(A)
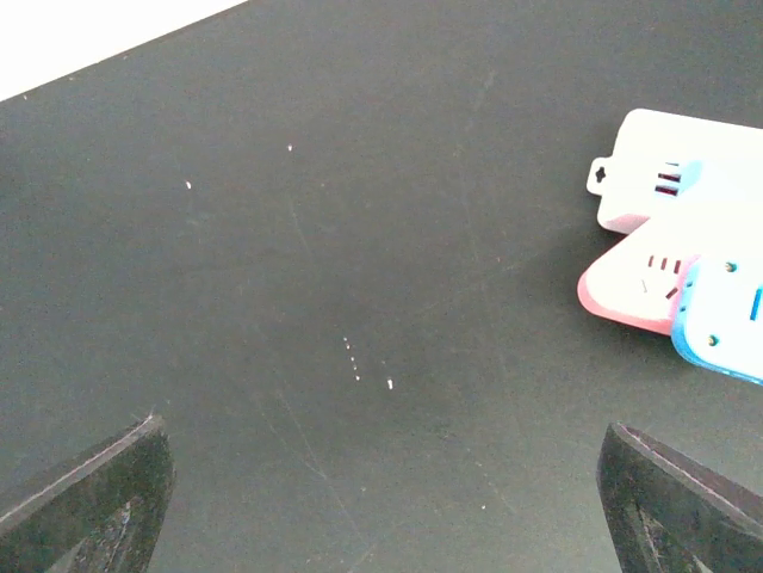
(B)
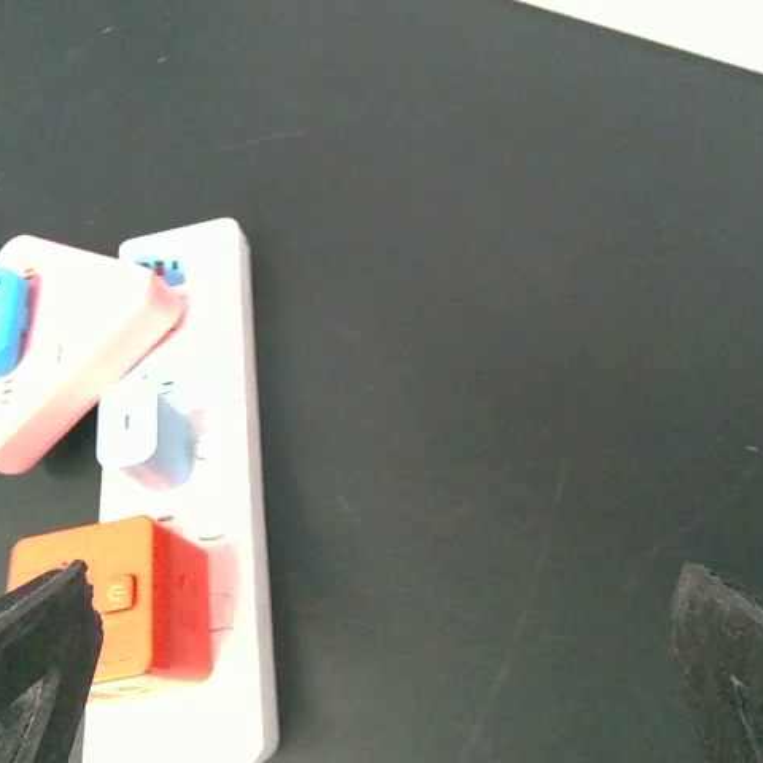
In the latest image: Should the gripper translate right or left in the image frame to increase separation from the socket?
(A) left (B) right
B
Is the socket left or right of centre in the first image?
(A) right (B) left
A
